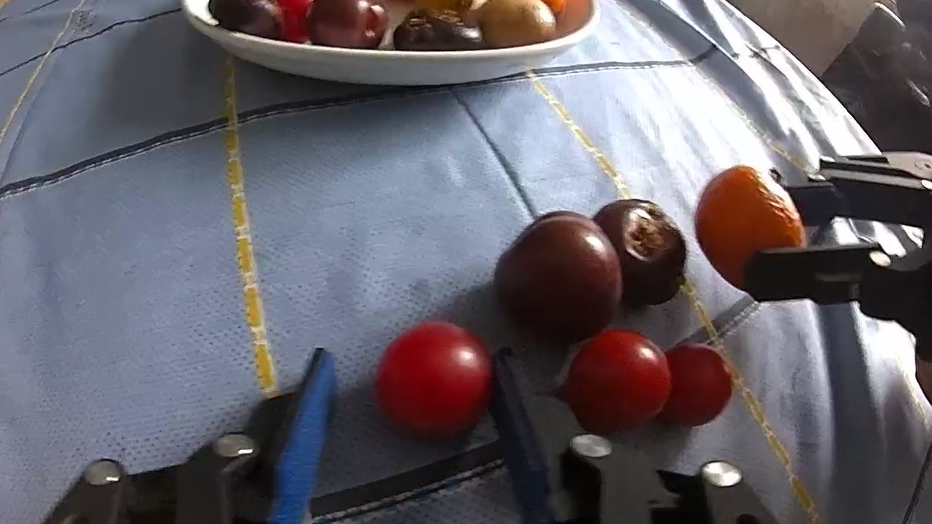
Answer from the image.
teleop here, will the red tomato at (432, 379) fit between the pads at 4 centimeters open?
Yes

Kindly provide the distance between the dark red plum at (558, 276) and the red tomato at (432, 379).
4.5 centimeters

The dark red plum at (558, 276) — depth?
11.8 centimeters

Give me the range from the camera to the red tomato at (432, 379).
10.3 centimeters

